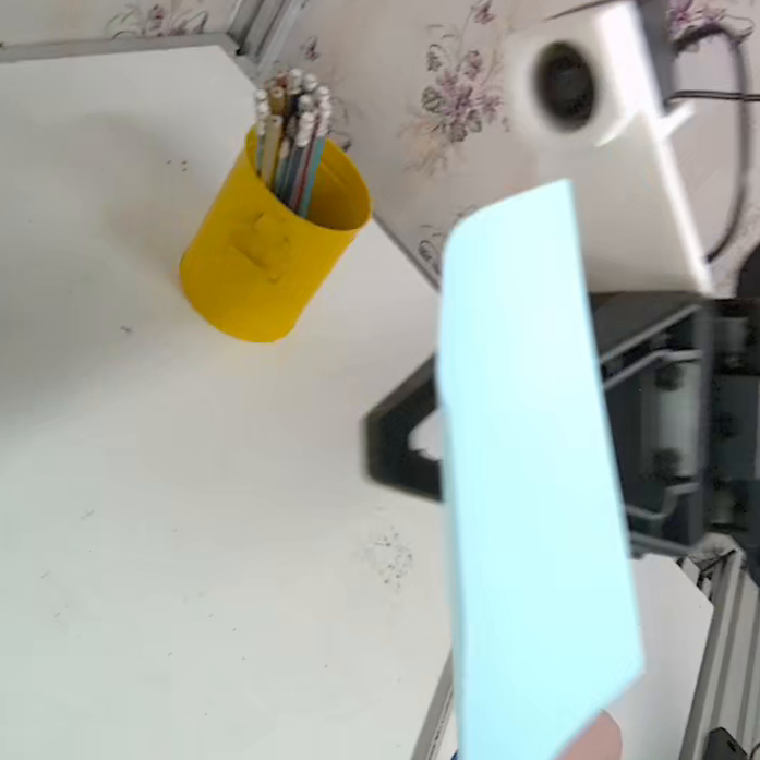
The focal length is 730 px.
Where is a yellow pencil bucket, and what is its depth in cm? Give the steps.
Pixel: (257, 260)
Edges: (214, 203), (331, 266)
Apparent size = sqrt((331 - 214)^2 + (266 - 203)^2) = 133 px
Actual size: about 8.4 cm
Depth = focal length * actual size / apparent size = 730 * 8.4 / 133 = 46.1 cm
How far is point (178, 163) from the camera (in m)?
0.59
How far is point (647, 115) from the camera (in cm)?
20.1
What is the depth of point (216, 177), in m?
0.61
